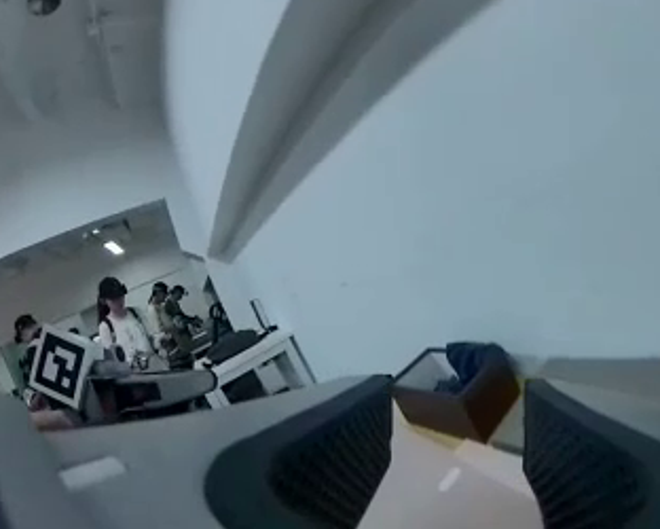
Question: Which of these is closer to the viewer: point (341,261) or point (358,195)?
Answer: point (358,195)

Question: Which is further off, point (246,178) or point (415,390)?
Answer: point (246,178)

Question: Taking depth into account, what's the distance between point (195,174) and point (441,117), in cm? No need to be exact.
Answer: 184cm

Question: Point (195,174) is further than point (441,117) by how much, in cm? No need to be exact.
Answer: 152cm

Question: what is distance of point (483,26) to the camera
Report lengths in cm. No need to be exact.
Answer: 34cm

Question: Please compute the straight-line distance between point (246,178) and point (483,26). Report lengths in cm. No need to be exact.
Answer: 114cm

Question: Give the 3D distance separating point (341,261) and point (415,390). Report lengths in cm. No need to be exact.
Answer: 54cm

